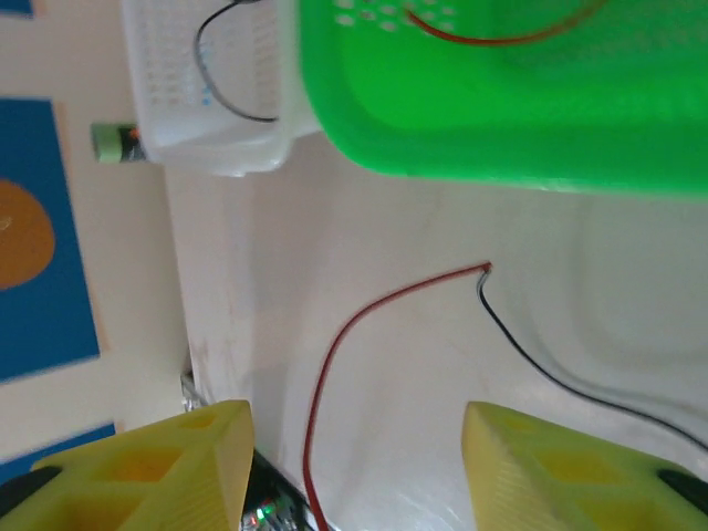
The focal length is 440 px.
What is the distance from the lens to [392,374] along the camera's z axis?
0.345 metres

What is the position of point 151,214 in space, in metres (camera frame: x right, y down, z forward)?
(-0.346, -0.089, 0.746)

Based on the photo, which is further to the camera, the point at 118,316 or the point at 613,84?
the point at 118,316

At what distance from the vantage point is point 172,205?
691 mm

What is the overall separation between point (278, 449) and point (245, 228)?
0.278 m

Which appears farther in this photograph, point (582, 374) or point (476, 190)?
point (476, 190)

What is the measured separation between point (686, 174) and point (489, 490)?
84 mm

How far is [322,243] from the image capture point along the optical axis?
1.267 ft

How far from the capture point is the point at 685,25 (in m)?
0.166

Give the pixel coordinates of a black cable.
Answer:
(528,356)

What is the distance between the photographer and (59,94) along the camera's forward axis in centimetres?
64.2

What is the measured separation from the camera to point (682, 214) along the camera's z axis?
18.0 cm

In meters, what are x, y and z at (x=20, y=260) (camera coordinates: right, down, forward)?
(-0.494, -0.007, 0.641)

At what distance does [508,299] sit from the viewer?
251mm

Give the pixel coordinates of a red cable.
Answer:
(412,289)

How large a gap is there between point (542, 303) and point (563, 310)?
0.038ft

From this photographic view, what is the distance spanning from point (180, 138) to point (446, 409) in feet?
1.042

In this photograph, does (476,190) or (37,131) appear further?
(37,131)

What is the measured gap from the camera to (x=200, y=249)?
626mm
